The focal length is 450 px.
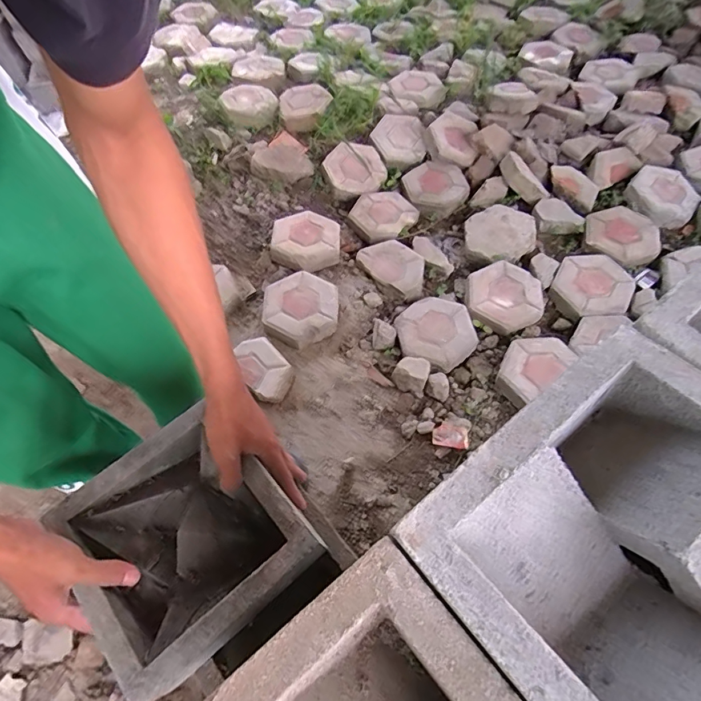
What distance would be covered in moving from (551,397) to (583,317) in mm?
1043

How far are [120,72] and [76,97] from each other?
0.151ft

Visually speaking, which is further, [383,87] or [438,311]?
[383,87]

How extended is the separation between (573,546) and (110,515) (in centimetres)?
43.2

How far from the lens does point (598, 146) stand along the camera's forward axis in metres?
1.439

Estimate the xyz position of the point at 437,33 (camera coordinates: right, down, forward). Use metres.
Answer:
(0.333, -1.214, 1.706)

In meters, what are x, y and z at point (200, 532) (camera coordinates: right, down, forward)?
(-0.149, 0.180, 0.441)

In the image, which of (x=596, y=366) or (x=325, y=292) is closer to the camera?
(x=596, y=366)

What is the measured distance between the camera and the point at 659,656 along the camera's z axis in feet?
0.749

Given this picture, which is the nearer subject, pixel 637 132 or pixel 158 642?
pixel 158 642

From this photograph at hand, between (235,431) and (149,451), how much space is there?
0.332 feet

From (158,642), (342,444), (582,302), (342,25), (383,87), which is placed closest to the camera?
(158,642)

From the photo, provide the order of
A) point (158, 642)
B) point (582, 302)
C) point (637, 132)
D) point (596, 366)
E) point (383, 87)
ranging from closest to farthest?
point (596, 366) < point (158, 642) < point (582, 302) < point (637, 132) < point (383, 87)

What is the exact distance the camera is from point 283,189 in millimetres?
1425

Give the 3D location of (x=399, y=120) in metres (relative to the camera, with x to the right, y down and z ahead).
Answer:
(0.164, -0.765, 1.480)

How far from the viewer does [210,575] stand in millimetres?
442

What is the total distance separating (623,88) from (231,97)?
1370mm

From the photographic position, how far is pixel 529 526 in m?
0.247

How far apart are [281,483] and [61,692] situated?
78.2cm

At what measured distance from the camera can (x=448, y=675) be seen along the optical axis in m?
0.202

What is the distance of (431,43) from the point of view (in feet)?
5.464

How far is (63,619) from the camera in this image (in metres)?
0.403

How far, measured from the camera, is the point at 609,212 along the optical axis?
1320mm
